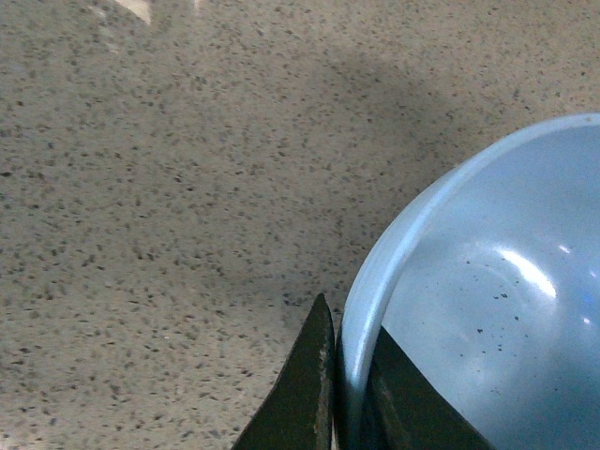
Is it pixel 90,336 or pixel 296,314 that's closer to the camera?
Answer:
pixel 90,336
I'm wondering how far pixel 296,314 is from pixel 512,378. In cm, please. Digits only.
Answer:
8.4
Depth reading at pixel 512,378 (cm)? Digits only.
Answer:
13.5
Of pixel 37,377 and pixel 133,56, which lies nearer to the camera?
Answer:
pixel 37,377
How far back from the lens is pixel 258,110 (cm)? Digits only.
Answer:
16.6
